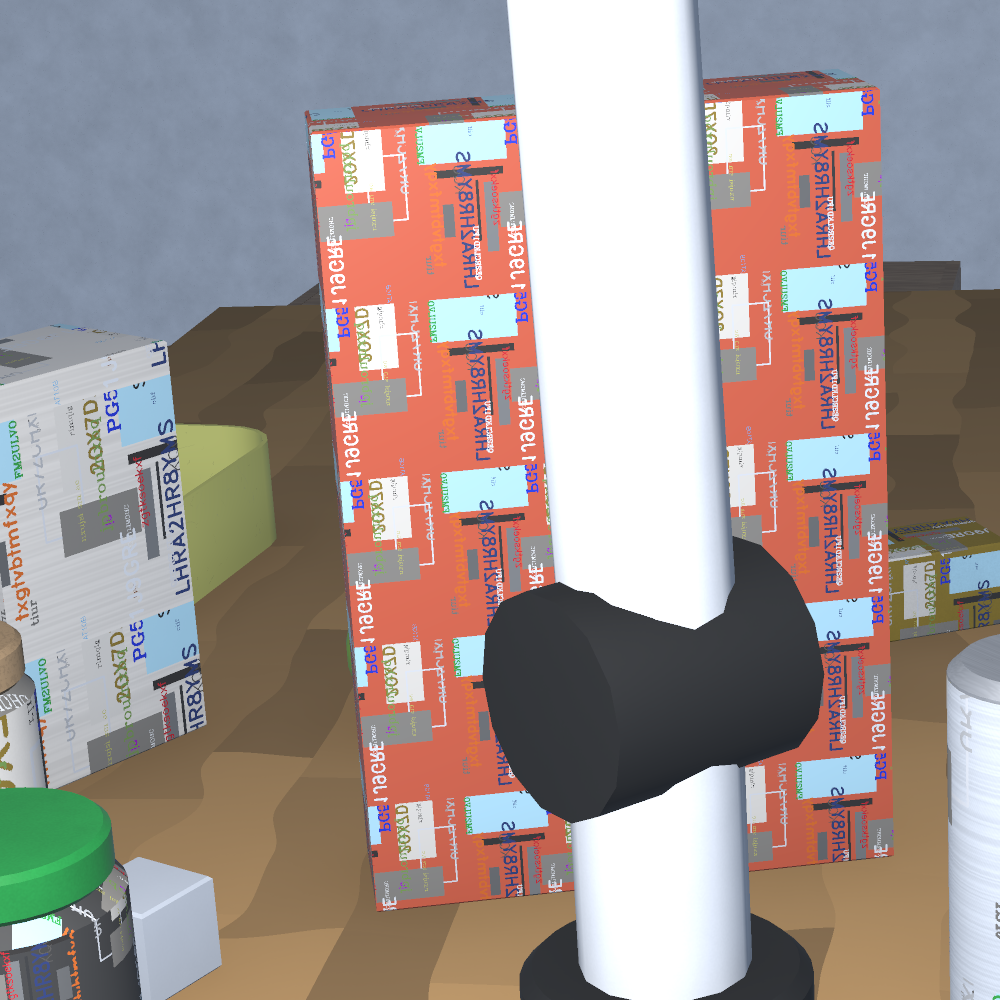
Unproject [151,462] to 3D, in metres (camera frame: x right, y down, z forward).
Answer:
(-0.143, -0.015, 1.012)

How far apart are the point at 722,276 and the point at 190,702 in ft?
1.127

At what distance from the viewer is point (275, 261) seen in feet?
12.621

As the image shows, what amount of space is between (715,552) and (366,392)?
169 millimetres

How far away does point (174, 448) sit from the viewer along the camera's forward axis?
40.16 inches

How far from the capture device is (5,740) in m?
0.826

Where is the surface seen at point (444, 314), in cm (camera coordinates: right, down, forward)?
(-1.8, -6.1, 81.7)

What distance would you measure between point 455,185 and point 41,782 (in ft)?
0.815

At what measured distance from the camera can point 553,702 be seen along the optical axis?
2.312 ft

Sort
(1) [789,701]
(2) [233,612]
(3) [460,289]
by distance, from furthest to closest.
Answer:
(2) [233,612], (3) [460,289], (1) [789,701]

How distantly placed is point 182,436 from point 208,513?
4.79 inches

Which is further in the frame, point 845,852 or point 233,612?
point 233,612

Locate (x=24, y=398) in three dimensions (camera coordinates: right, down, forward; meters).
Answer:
(-0.184, -0.039, 0.959)

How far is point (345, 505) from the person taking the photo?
83.2cm

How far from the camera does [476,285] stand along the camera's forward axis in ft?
2.677

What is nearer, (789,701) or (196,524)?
(789,701)

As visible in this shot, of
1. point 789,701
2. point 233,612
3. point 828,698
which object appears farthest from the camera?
point 233,612

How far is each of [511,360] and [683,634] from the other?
0.527 ft

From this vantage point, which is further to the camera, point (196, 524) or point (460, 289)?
point (196, 524)

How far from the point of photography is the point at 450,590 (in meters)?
0.845

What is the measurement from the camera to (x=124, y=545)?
1.008m

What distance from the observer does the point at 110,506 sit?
0.999 metres

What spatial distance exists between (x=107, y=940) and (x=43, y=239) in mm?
3330
